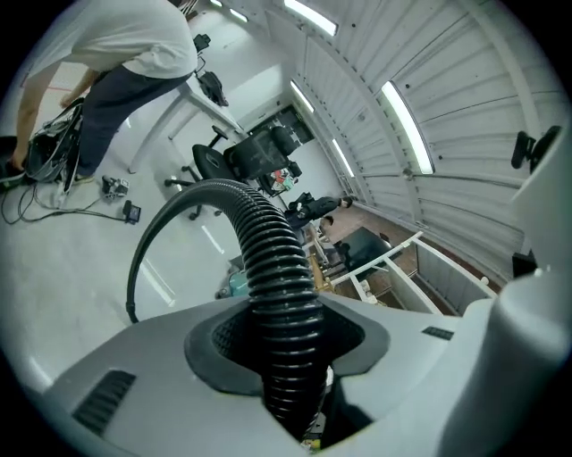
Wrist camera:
<question>The spot at pixel x=377, y=166 is less than 210 centimetres from camera, true? Yes or no?</question>
<answer>no</answer>
<question>Guess how far the spot at pixel x=381, y=123 is from the lens. [centimeters] Use a full sentence.</question>
<answer>The camera sees the spot at pixel x=381, y=123 at a depth of 164 centimetres.</answer>
<question>Looking at this photo, what's the depth of the spot at pixel x=357, y=133 (centimeters)? Use a full sentence.</question>
<answer>The spot at pixel x=357, y=133 is at a depth of 270 centimetres.</answer>
<question>Estimate the camera's range to the spot at pixel x=379, y=207. [centimeters] Use a full sentence.</question>
<answer>The distance from the camera to the spot at pixel x=379, y=207 comes out to 381 centimetres.</answer>
<question>I want to know how far the spot at pixel x=237, y=109 is from the spot at pixel x=377, y=166. [centimeters] Use a full sentence.</question>
<answer>Between the spot at pixel x=237, y=109 and the spot at pixel x=377, y=166, the distance is 444 centimetres.</answer>
